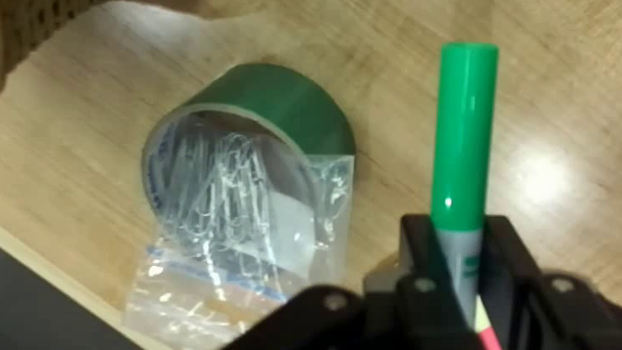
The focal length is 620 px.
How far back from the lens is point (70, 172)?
The camera is 34.5 cm from point (70, 172).
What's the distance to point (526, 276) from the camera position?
Maybe 13.2 cm.
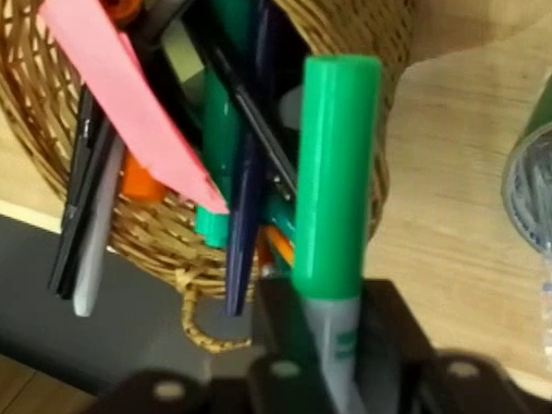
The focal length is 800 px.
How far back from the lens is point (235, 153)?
The camera is 28.6 cm from point (235, 153).
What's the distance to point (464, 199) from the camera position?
Maybe 40.5 cm.
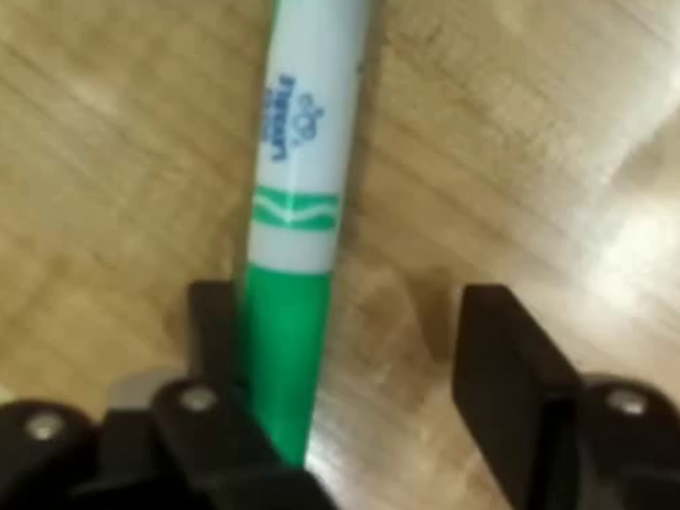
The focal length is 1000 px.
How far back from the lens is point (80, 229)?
The camera is 17.2 cm from point (80, 229).
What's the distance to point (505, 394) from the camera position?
Maybe 15.5 cm.
